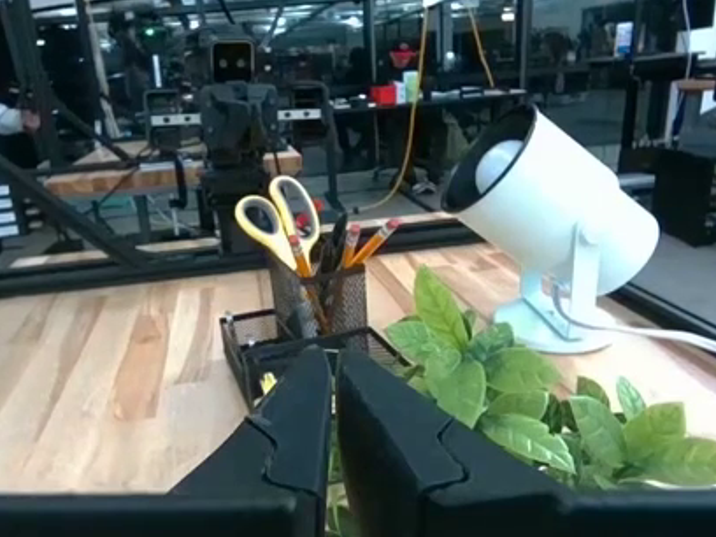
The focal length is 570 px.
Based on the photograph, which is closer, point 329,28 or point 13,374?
point 13,374

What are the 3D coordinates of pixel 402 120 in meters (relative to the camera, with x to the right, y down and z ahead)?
(0.291, -1.011, 3.993)

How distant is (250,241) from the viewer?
759 mm

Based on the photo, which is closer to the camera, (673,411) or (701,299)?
(673,411)

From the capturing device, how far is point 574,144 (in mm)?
475

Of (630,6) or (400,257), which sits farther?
(630,6)

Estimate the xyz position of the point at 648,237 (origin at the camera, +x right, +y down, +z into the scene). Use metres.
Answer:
(0.233, -0.025, 0.495)

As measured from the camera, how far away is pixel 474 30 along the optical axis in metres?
3.962

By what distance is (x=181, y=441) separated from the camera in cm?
39.9

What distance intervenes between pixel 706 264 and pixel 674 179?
629 millimetres

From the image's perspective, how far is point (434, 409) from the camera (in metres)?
0.082

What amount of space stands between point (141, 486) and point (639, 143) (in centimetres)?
433.8

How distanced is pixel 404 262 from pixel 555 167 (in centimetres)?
31.2

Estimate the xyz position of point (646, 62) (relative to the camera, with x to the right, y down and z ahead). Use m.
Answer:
(1.763, -1.270, 3.772)

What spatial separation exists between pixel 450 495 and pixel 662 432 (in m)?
0.141

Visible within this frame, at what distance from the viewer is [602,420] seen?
171 millimetres

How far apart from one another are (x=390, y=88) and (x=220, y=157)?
3501 mm

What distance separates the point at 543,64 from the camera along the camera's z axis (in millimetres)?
4050

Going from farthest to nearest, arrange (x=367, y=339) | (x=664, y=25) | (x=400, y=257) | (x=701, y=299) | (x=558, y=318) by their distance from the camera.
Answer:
(x=664, y=25), (x=701, y=299), (x=400, y=257), (x=558, y=318), (x=367, y=339)

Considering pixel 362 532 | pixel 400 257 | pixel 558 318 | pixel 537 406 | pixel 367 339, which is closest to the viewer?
pixel 362 532

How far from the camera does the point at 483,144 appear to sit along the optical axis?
1.761 ft

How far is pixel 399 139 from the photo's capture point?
4.033m

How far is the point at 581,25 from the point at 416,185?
4.818 feet
